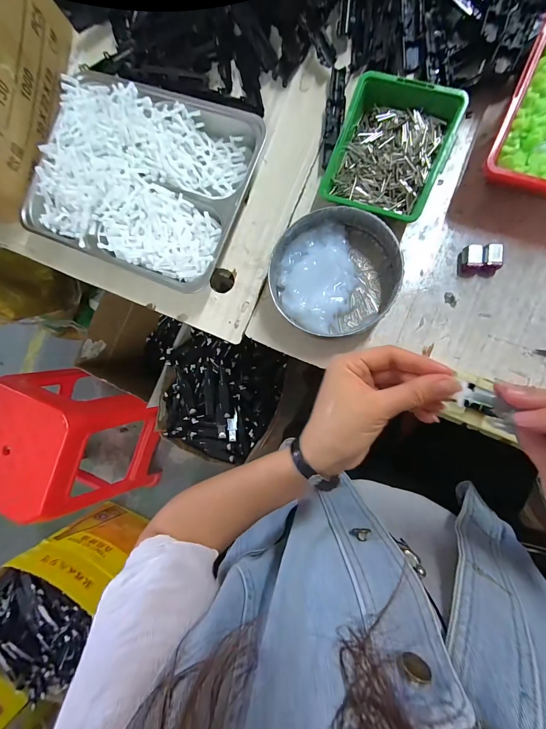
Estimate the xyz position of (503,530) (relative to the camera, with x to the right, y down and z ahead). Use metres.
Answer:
(0.253, 0.182, 0.330)

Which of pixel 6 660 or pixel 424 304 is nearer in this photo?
pixel 424 304

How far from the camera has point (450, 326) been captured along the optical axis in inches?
13.26

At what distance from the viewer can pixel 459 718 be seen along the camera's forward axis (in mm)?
155

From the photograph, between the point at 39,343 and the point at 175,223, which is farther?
the point at 39,343

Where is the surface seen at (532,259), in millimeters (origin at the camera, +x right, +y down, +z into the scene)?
(285, -115, 329)

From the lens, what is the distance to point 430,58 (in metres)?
0.344

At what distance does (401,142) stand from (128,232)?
1.075 feet

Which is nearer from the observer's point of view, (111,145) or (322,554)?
(322,554)

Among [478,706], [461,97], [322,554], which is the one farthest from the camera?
[461,97]

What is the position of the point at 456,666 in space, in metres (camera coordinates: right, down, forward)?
(0.110, 0.180, 0.179)

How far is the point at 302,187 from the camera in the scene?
0.378m

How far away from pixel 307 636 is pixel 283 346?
0.268m

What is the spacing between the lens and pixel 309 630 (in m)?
0.185

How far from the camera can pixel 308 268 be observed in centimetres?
34.7

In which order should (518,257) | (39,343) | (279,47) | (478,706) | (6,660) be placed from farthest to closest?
(39,343)
(6,660)
(279,47)
(518,257)
(478,706)

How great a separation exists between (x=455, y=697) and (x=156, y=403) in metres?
0.687

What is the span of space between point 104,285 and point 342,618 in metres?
0.451

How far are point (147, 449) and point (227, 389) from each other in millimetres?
508

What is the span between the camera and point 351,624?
187 mm

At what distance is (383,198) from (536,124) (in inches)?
5.66

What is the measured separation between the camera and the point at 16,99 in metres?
0.365

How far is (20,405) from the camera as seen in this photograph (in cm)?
72.9
